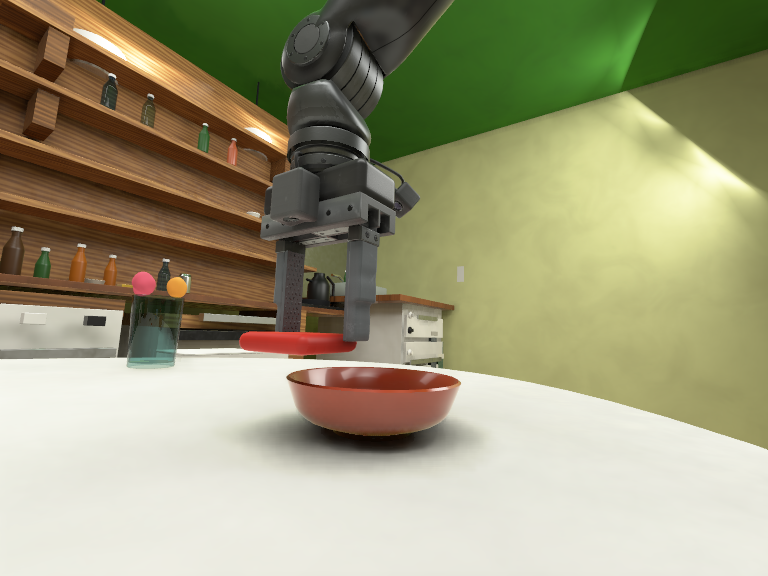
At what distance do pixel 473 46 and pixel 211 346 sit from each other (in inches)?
109.72

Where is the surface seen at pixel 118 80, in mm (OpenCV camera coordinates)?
(-1621, -1267, 2088)

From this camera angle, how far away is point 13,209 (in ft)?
5.43

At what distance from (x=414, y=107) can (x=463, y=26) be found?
36.79 inches

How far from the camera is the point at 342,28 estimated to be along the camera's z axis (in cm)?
26.4

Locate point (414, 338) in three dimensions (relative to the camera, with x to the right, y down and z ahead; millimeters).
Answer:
(274, 453, 3067)

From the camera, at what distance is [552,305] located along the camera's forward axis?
121.81 inches

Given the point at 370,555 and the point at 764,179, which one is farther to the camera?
the point at 764,179

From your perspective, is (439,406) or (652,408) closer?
(439,406)

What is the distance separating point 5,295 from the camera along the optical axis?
126.6cm

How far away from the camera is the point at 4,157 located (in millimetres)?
1709

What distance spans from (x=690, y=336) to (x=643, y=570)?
10.760 ft

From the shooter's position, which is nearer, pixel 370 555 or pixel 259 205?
pixel 370 555

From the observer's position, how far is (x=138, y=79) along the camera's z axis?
81.61 inches

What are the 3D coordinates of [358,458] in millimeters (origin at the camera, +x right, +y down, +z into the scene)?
(-16, 109, 218)

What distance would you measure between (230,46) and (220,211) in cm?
136.5

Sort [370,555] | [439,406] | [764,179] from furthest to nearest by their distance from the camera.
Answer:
[764,179] > [439,406] > [370,555]

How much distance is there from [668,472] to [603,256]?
126.70 inches

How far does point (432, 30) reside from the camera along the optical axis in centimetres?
245.9

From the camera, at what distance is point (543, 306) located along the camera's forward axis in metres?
3.13

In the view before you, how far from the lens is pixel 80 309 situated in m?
1.43

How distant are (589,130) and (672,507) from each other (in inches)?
147.09

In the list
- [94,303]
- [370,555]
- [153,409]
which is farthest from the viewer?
[94,303]
